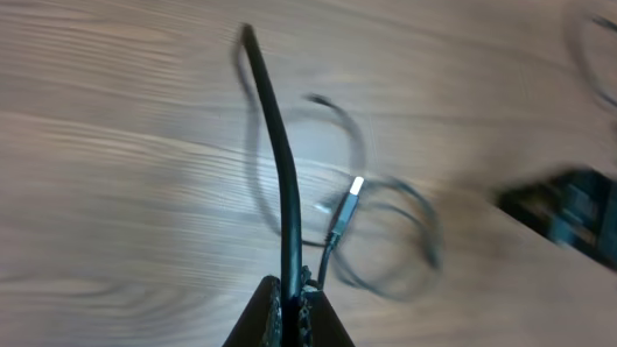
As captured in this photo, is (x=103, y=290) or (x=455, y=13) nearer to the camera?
(x=103, y=290)

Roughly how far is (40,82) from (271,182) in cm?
27.0

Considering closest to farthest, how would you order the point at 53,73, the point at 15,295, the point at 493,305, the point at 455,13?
the point at 15,295 < the point at 53,73 < the point at 493,305 < the point at 455,13

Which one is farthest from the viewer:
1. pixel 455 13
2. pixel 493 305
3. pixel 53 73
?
pixel 455 13

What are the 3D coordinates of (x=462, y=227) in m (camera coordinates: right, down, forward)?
(0.201, 0.071, 0.505)

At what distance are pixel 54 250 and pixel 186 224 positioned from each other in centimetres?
13.1

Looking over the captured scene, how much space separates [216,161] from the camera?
1.403 ft

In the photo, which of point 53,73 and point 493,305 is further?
point 493,305

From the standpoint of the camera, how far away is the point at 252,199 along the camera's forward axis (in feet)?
1.426

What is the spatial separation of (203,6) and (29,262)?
1.102 feet

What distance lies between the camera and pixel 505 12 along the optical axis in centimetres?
56.4

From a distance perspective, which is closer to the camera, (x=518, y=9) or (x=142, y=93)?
(x=142, y=93)

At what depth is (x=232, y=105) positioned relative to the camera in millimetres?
439

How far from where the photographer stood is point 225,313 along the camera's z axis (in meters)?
0.415

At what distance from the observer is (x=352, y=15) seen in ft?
1.622

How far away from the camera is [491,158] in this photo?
529mm

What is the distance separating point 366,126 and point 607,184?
24.9 centimetres

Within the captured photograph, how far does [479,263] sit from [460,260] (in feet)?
0.099

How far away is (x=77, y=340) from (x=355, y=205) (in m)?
0.329

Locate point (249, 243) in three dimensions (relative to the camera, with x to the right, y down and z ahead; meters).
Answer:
(-0.068, 0.079, 0.429)

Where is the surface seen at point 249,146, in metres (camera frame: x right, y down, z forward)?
(-0.070, -0.032, 0.440)

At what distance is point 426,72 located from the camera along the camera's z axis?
0.515 m

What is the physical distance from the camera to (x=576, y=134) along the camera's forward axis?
22.61 inches
